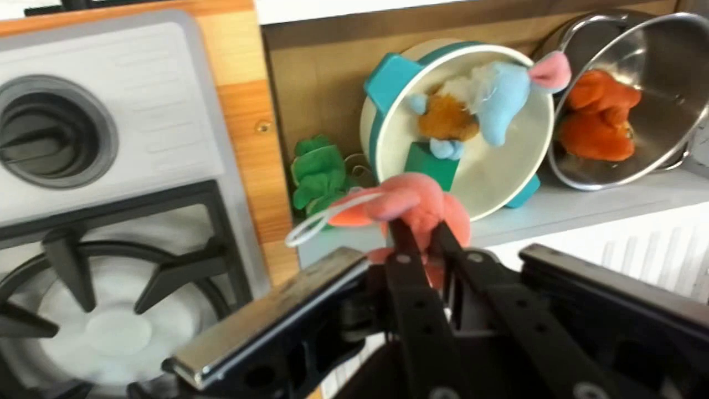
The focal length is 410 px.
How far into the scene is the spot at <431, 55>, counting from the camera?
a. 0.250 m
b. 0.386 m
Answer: a
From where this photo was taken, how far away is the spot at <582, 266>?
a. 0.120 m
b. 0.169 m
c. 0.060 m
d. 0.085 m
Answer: a
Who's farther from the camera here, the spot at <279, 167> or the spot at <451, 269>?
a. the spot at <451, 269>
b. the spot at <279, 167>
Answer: b
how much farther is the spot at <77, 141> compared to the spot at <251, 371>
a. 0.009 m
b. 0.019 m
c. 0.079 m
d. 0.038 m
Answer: c
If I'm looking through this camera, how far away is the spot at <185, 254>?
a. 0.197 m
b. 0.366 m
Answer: a
